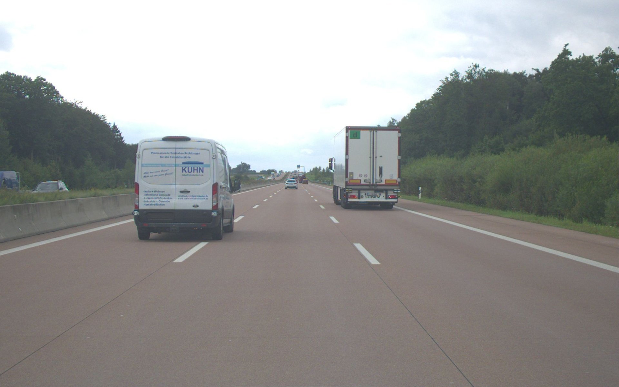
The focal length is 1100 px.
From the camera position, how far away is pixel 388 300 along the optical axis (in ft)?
44.9

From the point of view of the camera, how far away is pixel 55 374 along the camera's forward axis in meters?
8.40

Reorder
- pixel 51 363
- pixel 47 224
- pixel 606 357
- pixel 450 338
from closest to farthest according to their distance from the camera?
pixel 51 363
pixel 606 357
pixel 450 338
pixel 47 224

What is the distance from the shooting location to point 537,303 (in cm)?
1361

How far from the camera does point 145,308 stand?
12.6m

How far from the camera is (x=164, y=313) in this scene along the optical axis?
12.2 meters

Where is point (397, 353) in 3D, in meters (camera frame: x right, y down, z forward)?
(0.78, 1.42, 9.61)

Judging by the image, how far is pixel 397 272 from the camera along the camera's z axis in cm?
1752

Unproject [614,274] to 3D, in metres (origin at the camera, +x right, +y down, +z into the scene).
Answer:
(4.83, 1.33, 17.40)

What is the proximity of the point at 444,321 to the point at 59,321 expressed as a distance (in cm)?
404

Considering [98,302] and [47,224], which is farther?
[47,224]

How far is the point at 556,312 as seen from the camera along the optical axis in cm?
1273

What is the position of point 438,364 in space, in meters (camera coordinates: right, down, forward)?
(1.06, 1.41, 8.93)

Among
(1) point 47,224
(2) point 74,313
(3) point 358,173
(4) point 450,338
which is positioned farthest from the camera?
(3) point 358,173

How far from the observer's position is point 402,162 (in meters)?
50.8

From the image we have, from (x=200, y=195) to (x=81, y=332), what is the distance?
12854 mm

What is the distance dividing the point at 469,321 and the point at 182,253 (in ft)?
34.6

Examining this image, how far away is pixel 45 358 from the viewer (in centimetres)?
917

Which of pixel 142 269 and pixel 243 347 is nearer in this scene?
pixel 243 347

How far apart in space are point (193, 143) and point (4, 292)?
9.59m

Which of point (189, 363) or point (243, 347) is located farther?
point (243, 347)

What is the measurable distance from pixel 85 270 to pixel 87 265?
87 centimetres

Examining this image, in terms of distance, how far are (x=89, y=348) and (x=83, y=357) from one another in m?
0.47
